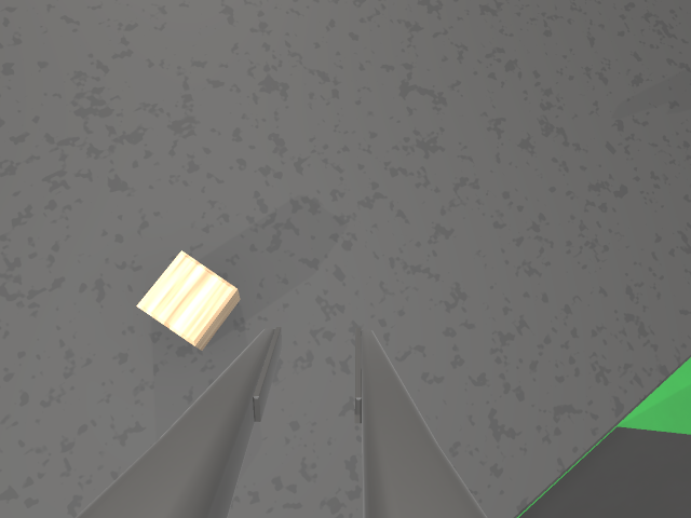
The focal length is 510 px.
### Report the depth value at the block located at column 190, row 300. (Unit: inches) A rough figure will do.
Depth: 8 in.

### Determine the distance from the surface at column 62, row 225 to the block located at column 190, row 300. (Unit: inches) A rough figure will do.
Somewhere around 3 in.

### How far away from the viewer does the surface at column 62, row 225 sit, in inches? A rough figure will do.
Its depth is about 9 in.

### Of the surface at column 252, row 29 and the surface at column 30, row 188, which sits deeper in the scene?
The surface at column 252, row 29 is deeper.

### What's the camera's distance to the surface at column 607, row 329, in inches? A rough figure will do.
Around 10 in.

